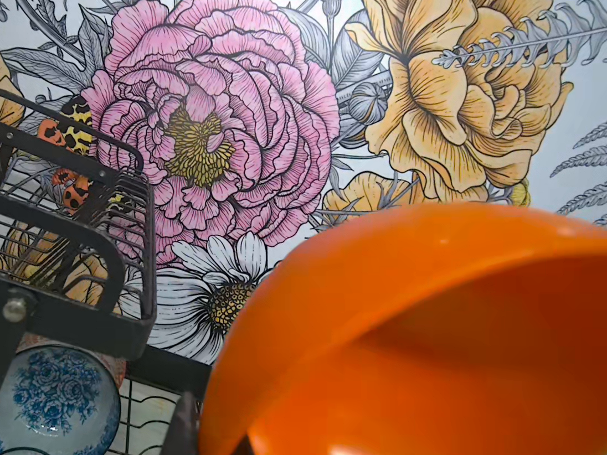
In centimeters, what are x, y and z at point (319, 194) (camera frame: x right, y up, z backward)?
(1.6, 4.3, -53.1)

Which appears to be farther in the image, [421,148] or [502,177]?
[502,177]

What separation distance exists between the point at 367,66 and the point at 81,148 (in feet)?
1.260

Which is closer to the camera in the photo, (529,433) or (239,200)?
(529,433)

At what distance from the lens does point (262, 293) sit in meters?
0.081

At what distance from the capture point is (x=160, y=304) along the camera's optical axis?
1.658 ft

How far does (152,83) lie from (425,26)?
35.3cm

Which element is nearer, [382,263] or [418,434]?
[382,263]

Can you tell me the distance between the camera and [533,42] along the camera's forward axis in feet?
1.835

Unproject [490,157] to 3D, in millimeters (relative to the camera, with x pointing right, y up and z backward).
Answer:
(243, 92, -585)

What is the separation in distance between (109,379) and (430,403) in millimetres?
278

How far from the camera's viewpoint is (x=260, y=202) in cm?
51.0

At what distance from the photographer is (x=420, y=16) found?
0.511 meters

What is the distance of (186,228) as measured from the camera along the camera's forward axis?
0.490 metres

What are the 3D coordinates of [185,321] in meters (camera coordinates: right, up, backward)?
(-0.172, -0.128, -0.522)

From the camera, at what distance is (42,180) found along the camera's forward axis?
0.420 m

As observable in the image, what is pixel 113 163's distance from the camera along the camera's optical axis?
44.1 centimetres

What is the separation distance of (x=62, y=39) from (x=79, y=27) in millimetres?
25

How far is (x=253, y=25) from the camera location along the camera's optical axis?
0.453m

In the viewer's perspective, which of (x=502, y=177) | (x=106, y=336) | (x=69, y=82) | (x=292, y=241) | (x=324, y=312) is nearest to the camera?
(x=324, y=312)

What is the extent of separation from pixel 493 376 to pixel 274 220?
1.319 feet

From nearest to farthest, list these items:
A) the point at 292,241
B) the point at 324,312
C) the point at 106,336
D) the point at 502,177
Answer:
the point at 324,312 < the point at 106,336 < the point at 292,241 < the point at 502,177

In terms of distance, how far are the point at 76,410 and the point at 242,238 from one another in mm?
276
